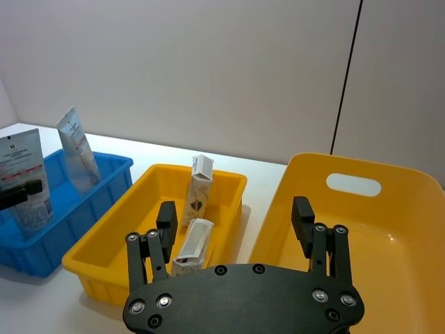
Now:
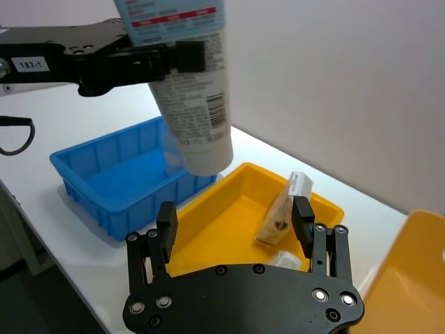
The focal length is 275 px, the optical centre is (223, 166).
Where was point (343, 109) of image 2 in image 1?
[226, 97]
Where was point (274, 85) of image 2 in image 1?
[163, 92]
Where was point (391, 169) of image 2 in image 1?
[279, 135]
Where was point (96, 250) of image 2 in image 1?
[18, 295]
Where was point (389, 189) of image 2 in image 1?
[283, 152]
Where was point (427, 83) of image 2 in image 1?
[276, 58]
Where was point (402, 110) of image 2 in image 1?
[268, 84]
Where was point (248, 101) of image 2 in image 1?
[145, 113]
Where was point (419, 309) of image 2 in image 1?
hidden
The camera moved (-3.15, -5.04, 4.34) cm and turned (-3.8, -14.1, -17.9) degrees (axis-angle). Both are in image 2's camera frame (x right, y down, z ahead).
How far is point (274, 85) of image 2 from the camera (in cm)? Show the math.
Match in image 1: (163, 92)
Lens distortion: small
Without the rotation = (163, 92) rotated by (3.8, 14.1, 17.9) degrees = (259, 69)
Disparity in y = 69 - 85 = -16 px
Pixels from centre = 69 - 166 = -97 px
Depth = (focal length * move down - pixels from centre * move ahead) / disparity = (275 * (-5.04) - (-97) * 4.34) / (-16) = (-1386 - (-420.98)) / (-16) = -965.02 / (-16) = 60.3 cm
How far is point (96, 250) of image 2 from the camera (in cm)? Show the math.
Match in image 1: (18, 295)
Lens distortion: small
Without the rotation = (18, 295) rotated by (3.8, 14.1, 17.9) degrees = (89, 209)
Disparity in y = 209 - 250 = -41 px
Pixels from centre = 209 - 166 = 43 px
Depth = (focal length * move down - pixels from centre * move ahead) / disparity = (275 * (-5.04) - 43 * 4.34) / (-41) = (-1386 - 186.62) / (-41) = -1572.62 / (-41) = 38.4 cm
